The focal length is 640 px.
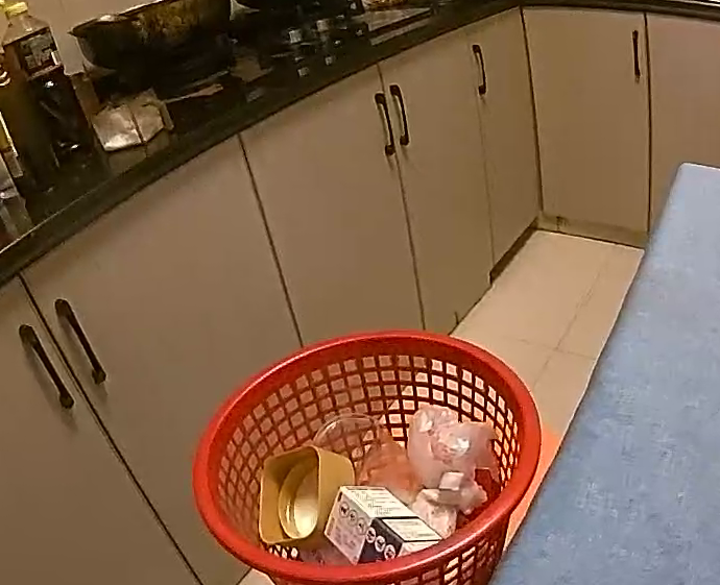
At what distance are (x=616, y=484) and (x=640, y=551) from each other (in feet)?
0.142

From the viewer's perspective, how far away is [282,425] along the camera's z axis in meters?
0.446

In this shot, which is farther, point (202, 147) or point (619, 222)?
point (619, 222)

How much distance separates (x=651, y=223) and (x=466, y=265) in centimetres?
63.9

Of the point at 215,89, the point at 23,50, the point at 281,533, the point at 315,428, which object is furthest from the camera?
the point at 215,89

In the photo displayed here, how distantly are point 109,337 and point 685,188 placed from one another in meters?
0.700

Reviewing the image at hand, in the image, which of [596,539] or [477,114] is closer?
[596,539]

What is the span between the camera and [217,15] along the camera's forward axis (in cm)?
108.0

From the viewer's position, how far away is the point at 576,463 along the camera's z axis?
32.6cm

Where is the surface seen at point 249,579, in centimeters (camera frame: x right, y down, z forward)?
(-20.7, 53.8, 111.0)

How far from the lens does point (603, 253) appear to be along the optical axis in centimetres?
186.0

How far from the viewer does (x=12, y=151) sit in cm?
71.9

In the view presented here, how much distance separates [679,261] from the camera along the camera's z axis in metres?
0.485

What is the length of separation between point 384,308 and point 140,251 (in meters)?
0.642

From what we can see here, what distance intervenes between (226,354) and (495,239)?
39.53 inches

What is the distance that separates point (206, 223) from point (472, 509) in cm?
63.3

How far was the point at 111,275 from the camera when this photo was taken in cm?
76.9

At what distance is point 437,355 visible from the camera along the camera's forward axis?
43.4cm

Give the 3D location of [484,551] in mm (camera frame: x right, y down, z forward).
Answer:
(68, 133, 313)

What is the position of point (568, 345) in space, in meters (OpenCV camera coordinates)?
(0.516, 0.116, 1.532)

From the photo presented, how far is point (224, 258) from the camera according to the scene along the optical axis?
934mm

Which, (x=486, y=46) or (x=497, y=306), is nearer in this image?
(x=486, y=46)

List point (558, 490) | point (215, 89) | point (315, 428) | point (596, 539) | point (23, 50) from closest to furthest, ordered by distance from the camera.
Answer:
1. point (596, 539)
2. point (558, 490)
3. point (315, 428)
4. point (23, 50)
5. point (215, 89)
